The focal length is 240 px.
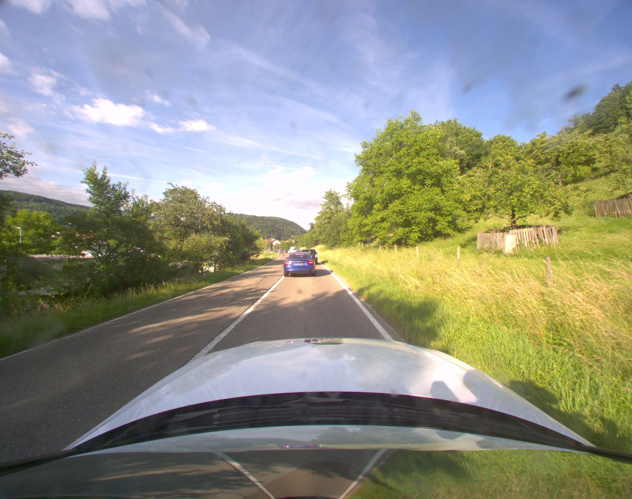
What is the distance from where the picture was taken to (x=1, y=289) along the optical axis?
7.08 metres

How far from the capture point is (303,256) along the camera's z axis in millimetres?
12854

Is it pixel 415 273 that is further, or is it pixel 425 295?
pixel 415 273

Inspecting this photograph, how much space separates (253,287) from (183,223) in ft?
42.6

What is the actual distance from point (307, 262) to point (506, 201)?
10.4 metres

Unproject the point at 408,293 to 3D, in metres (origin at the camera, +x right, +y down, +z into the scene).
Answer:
(2.78, 1.43, 7.50)

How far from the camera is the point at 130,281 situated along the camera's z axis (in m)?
9.09

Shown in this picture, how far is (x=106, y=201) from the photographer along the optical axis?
30.2ft

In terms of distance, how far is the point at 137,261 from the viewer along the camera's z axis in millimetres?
9119

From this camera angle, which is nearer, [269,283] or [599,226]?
[269,283]

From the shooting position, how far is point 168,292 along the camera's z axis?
8.47m

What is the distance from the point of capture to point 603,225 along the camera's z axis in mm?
12246

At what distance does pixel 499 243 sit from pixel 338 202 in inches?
1722

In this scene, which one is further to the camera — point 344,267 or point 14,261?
point 344,267

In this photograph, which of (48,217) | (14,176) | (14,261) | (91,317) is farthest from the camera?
(48,217)

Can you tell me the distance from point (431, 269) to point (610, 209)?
1358 centimetres

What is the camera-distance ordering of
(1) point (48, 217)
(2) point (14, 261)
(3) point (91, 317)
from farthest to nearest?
(1) point (48, 217)
(2) point (14, 261)
(3) point (91, 317)

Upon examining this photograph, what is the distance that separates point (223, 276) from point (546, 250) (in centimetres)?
1474

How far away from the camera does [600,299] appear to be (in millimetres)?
4105

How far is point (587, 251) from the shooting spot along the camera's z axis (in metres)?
7.85

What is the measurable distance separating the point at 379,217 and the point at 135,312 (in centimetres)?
1591

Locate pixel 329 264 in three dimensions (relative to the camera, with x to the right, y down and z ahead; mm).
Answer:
(857, 1478, 21537)

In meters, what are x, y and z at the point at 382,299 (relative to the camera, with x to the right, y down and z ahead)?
(1.75, 1.44, 6.67)
